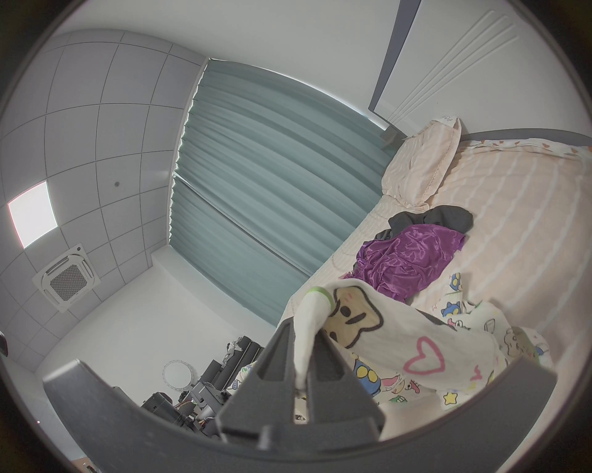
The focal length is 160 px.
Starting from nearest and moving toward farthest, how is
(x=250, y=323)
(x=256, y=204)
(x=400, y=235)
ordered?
1. (x=400, y=235)
2. (x=256, y=204)
3. (x=250, y=323)

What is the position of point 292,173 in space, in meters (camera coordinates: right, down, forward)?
(-0.033, -0.640, 1.565)

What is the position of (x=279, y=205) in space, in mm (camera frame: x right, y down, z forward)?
(-177, -345, 1755)

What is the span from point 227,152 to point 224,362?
302.6 cm

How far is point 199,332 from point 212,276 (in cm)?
107.1

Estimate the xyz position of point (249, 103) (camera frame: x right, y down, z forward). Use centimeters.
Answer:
(-48.4, -141.0, 134.8)

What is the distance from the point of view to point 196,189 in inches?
79.01

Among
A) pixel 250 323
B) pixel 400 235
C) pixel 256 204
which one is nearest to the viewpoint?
pixel 400 235

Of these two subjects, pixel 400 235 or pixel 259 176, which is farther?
pixel 259 176

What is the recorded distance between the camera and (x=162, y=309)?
2.243m

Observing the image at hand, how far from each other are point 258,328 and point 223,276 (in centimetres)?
114.9

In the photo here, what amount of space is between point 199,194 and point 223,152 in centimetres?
74.4

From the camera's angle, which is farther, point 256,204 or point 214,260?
point 214,260

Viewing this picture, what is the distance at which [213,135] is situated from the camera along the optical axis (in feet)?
5.286

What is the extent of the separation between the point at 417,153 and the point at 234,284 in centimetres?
287.4

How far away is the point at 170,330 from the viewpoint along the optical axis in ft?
6.856

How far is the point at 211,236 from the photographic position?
2.303m

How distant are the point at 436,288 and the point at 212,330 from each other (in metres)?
3.278

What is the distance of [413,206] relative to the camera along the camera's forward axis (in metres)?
0.566

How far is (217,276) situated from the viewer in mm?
2694

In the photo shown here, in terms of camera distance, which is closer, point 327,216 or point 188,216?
point 327,216

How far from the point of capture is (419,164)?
1.731 feet

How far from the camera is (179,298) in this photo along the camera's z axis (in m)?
2.548
